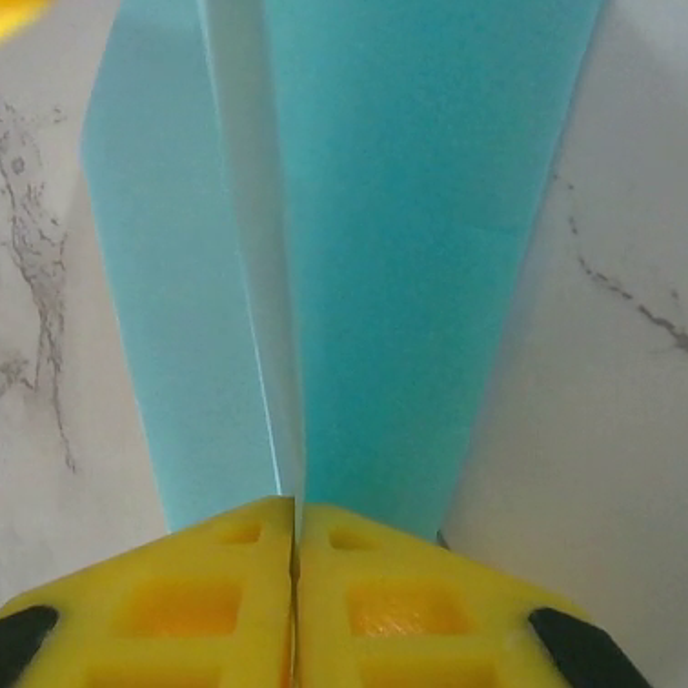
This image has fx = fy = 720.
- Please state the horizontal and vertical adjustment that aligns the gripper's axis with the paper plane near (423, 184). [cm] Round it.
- 2 cm right and 4 cm up
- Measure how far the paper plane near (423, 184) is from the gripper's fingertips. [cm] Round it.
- About 5 cm
